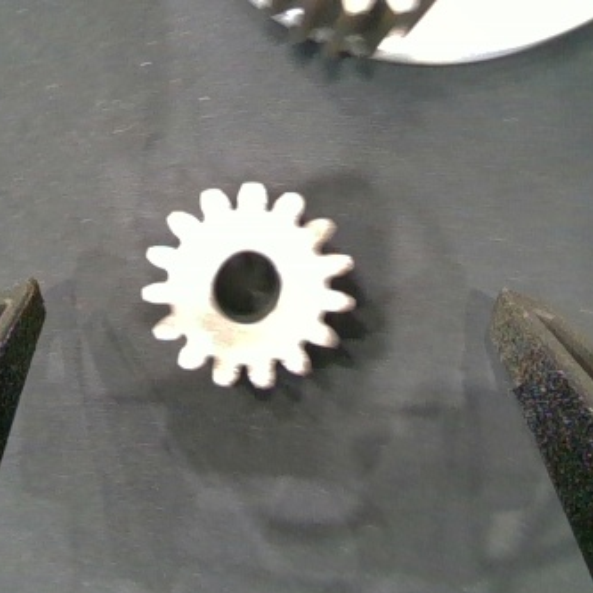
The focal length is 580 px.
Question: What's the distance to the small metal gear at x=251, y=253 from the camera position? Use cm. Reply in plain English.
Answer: The camera is 12.3 centimetres from the small metal gear at x=251, y=253.

